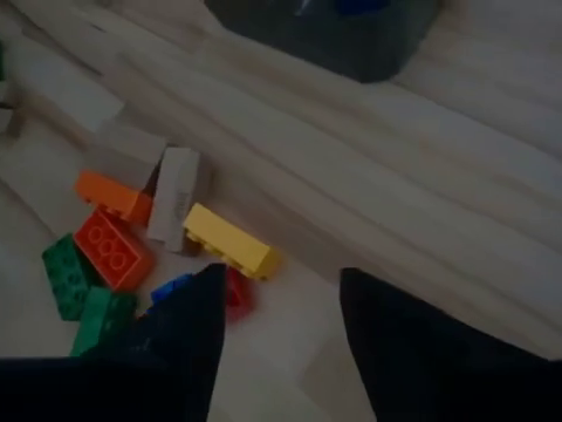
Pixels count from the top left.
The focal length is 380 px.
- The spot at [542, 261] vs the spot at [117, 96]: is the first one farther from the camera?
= No
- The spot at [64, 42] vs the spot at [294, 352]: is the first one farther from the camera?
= Yes
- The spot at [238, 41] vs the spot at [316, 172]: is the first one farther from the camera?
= Yes
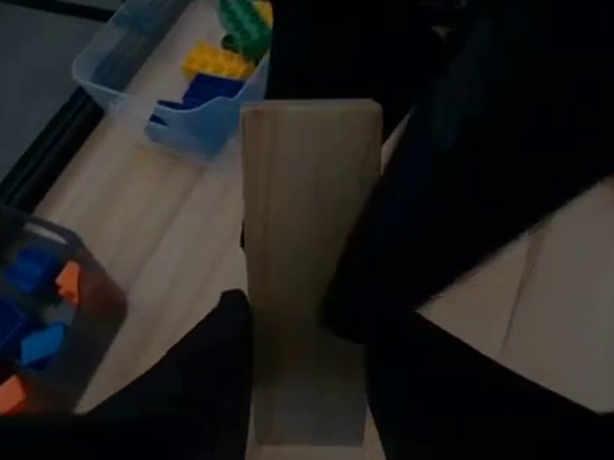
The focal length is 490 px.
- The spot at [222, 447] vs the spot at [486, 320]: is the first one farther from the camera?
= No
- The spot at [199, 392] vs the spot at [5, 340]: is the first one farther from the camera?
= No
